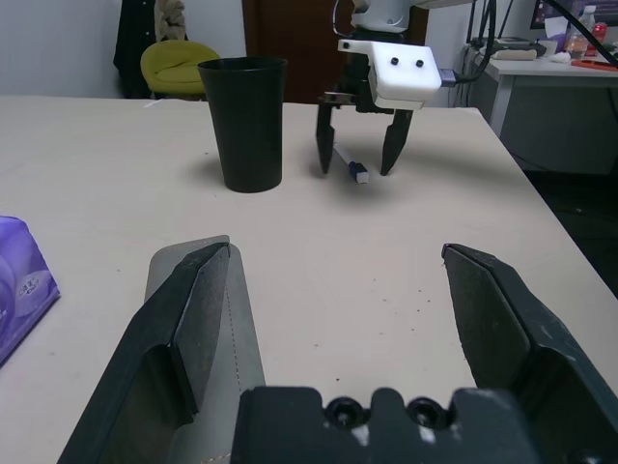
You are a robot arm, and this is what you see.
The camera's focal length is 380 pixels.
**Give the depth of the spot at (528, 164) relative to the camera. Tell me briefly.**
Depth: 2.26 meters.

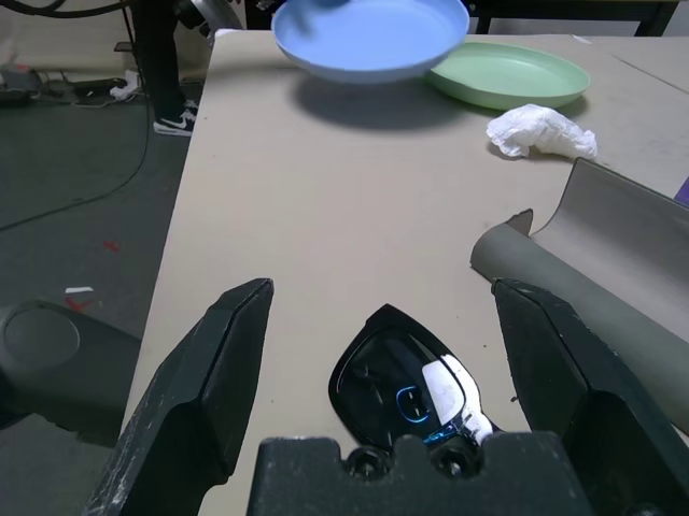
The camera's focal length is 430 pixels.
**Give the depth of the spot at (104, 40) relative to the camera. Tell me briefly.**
Depth: 1.98 meters.

